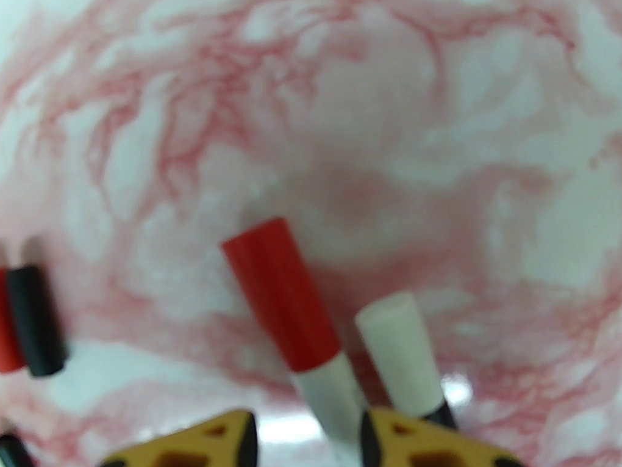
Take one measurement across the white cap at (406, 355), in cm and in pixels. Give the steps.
Actual size ≈ 1.6 cm
Edge pixels: (375, 368), (432, 345)
Size in the image = √((432 − 375)² + (368 − 345)²) = 61 px
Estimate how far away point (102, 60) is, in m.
0.109
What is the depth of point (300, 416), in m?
0.114
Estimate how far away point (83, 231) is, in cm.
11.4
